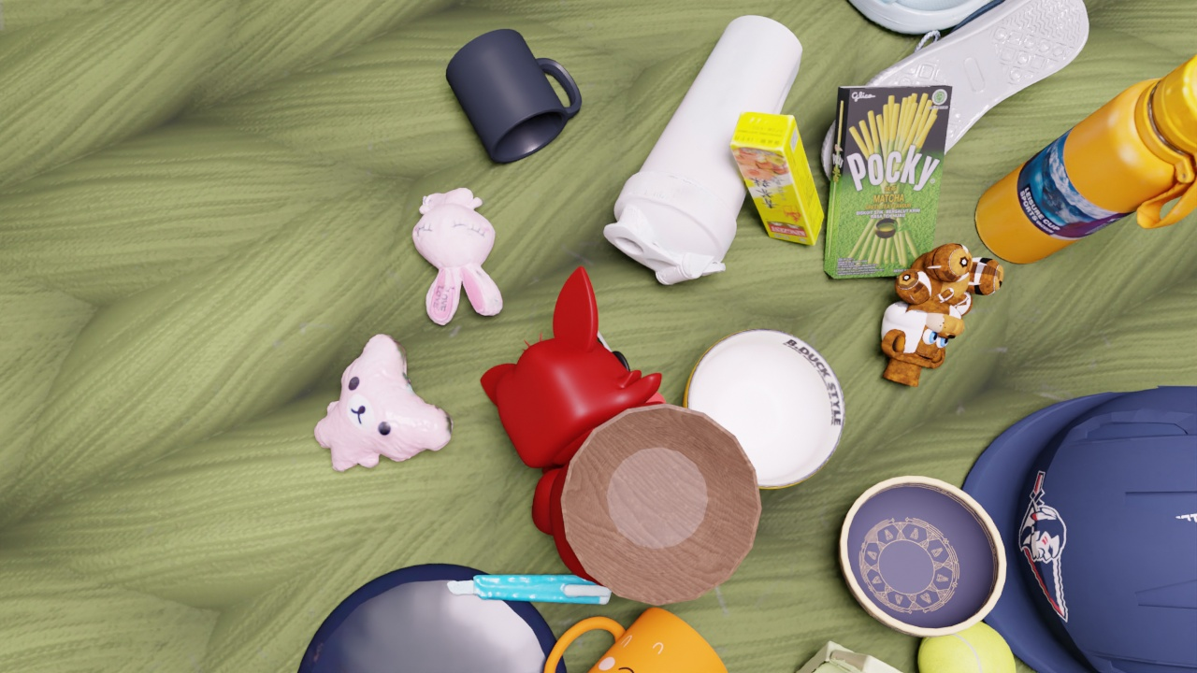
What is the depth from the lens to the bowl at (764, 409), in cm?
65.1
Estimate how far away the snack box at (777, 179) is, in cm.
65.0
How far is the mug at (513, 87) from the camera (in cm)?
69.9
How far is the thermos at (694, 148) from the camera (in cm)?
68.3
